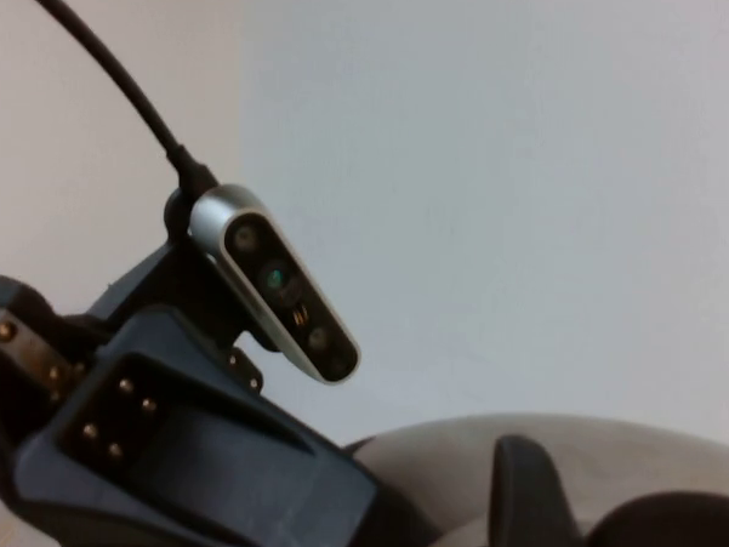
Query: which one closer to camera, the spot at (305, 439) or the spot at (422, 106)?
1) the spot at (422, 106)
2) the spot at (305, 439)
Result: 2)
Query: Which is closer: the spot at (653, 241), the spot at (36, 210)?
1) the spot at (36, 210)
2) the spot at (653, 241)
Result: 2)
Query: depth of the spot at (121, 205)
1) 1.080 m
2) 2.001 m
Result: 1)
Query: Estimate how far the spot at (392, 254) lies from the spot at (685, 3) in the physical scene.
1) 0.612 m
2) 0.873 m
3) 0.301 m
4) 0.429 m
Result: 4)
Query: How far is the spot at (653, 241) to the spot at (121, 205)?
1) 1.431 m
2) 0.760 m
3) 0.404 m
4) 0.215 m
Result: 2)
Query: The spot at (685, 3) is less than 0.32 m from camera, true?
1) Yes
2) No
Result: 2)
Query: Estimate the camera's range to the spot at (392, 254).
1) 0.897 m
2) 4.145 m
3) 1.929 m
4) 0.418 m
Result: 1)
Query: Now find how far the spot at (305, 439) is from the spot at (422, 106).
1) 0.743 m
2) 1.356 m
Result: 1)
